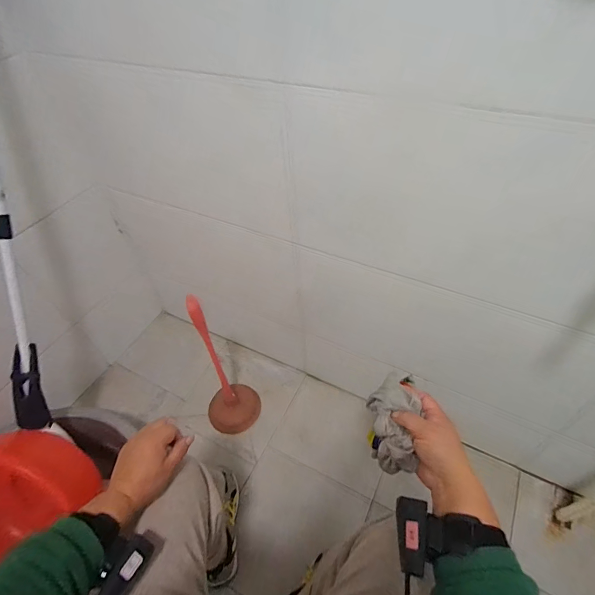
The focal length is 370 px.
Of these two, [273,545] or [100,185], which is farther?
[100,185]

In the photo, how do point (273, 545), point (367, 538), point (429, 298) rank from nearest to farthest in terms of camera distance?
1. point (367, 538)
2. point (429, 298)
3. point (273, 545)

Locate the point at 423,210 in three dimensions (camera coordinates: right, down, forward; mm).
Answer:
(211, -145, 613)

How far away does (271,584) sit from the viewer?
2.545 ft

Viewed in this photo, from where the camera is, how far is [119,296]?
1.112 m

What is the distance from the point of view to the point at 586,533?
0.802m

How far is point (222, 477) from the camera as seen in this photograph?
812 millimetres

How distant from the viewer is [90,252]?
990 millimetres

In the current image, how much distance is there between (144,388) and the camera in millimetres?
1062

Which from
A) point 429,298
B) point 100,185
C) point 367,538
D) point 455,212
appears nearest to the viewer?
point 367,538

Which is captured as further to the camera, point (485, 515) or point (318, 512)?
point (318, 512)

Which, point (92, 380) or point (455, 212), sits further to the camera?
point (92, 380)

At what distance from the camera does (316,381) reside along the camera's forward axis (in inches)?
41.72

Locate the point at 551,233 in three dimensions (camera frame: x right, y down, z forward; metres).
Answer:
(0.359, -0.090, 0.519)

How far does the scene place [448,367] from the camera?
0.761 metres

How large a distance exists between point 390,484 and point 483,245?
58.7 centimetres

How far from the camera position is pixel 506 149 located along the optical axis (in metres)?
0.494

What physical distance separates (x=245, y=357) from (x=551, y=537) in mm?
863

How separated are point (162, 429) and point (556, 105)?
2.104 ft

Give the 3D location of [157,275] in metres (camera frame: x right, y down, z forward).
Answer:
(-0.455, -0.072, 1.191)

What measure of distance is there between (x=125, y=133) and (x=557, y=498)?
133.6 centimetres

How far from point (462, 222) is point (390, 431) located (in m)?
0.351

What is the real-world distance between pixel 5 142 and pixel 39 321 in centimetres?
43.8
